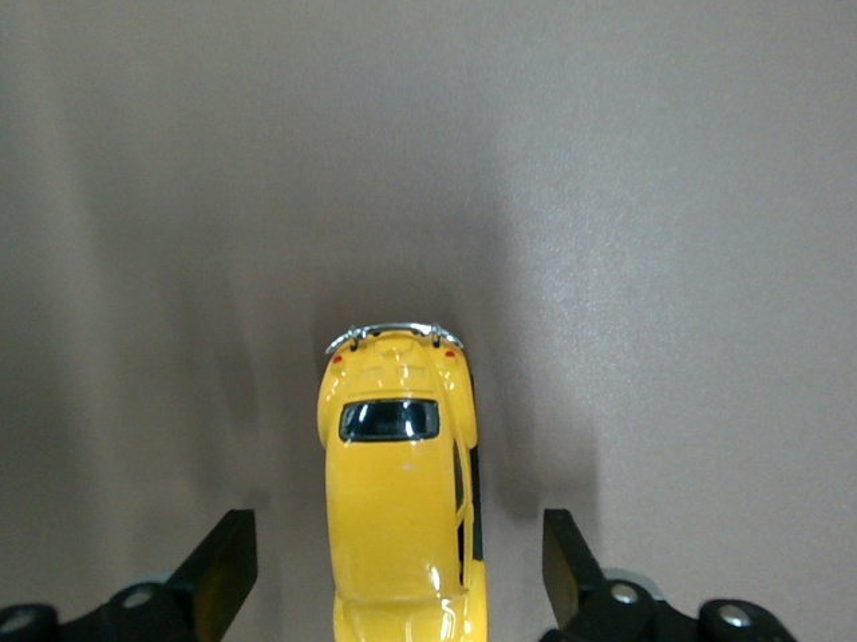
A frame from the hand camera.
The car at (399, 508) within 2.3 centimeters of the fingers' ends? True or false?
false
